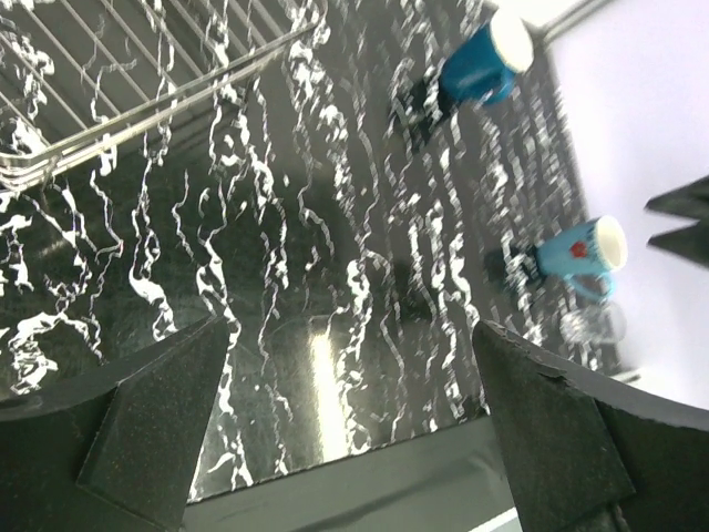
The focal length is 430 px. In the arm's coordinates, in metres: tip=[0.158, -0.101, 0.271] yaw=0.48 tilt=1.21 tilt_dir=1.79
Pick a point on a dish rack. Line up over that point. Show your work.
Dish rack: pixel (131, 63)
Where the gripper would land: (175, 360)
Error right in the image ≈ -0.070 m
Error up in the image ≈ 0.263 m
Image right, in the arm's axes = (cos(yaw), sin(yaw)) = (cos(0.48), sin(0.48)) = (0.887, 0.462)
Image up, in the arm's axes = (-sin(yaw), cos(yaw)) = (-0.462, 0.887)
Move = error right * image right + error up * image up = -0.070 * (0.887, 0.462) + 0.263 * (-0.462, 0.887) = (-0.184, 0.201) m
Goal = tip + move = (0.158, -0.101) + (-0.184, 0.201) = (-0.026, 0.100) m
Distance to move = sqrt((-0.184)^2 + 0.201^2) = 0.273 m
Lined up already (within 0.02 m)? 0.273 >= 0.02, so no
